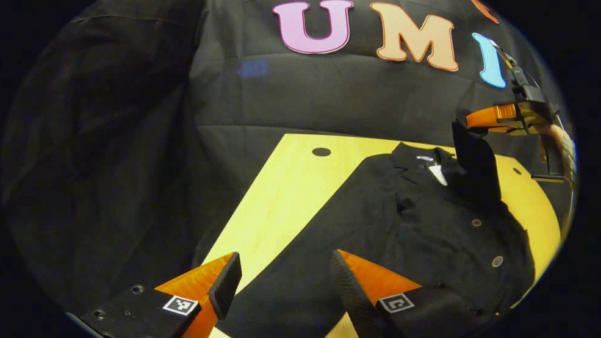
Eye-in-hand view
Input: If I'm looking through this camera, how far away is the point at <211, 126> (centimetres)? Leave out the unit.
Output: 74.2
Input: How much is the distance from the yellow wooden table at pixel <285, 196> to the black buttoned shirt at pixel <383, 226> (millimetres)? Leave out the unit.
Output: 174
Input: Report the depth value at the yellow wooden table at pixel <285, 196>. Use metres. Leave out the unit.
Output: 0.334
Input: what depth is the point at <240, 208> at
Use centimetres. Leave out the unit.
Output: 30.4
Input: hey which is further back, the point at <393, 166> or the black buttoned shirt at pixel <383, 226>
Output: point at <393, 166>
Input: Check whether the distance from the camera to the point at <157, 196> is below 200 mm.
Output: nope
